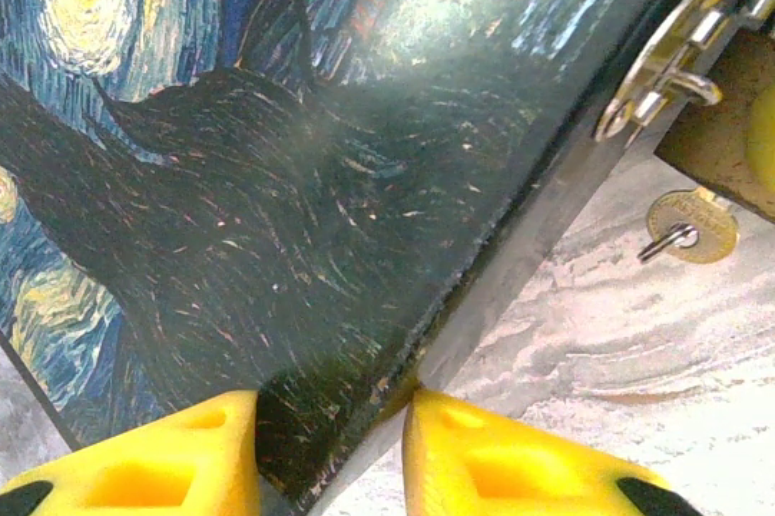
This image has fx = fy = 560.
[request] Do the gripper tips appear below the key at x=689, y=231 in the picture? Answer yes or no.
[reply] yes
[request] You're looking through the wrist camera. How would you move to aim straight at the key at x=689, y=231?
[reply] 84 millimeters right, then 12 millimeters up
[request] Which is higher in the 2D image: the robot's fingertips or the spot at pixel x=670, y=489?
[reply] the robot's fingertips
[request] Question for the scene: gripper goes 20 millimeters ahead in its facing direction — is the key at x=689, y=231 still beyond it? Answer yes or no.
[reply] yes
